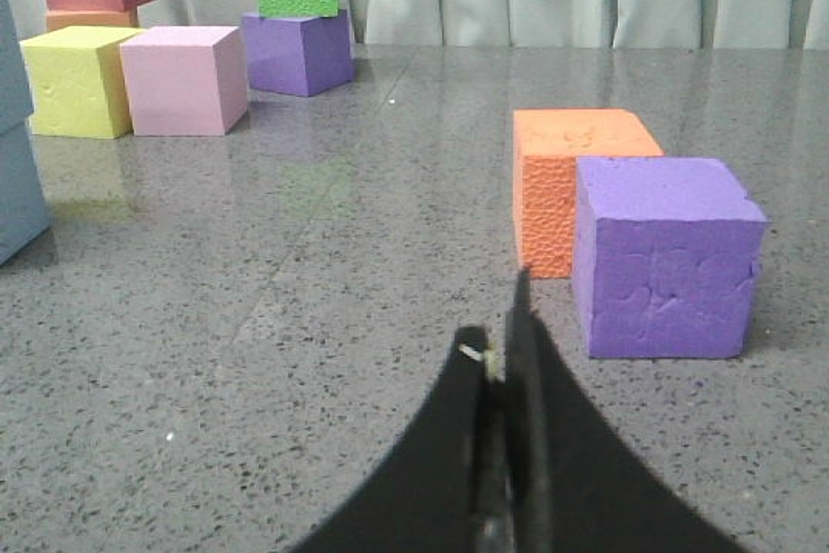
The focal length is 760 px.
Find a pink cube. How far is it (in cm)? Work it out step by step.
Position in the image: (185, 79)
Endpoints: (125, 81), (247, 81)
Apparent size = 247 − 125 = 122 px
True size ≈ 8.0 cm
Depth = focal length × true size / apparent size = 760 × 8.0 / 122 = 49.8 cm
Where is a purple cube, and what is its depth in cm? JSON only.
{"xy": [667, 259], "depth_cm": 26.8}
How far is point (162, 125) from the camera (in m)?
0.51
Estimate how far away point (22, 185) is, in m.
0.36
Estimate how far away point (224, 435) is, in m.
0.25
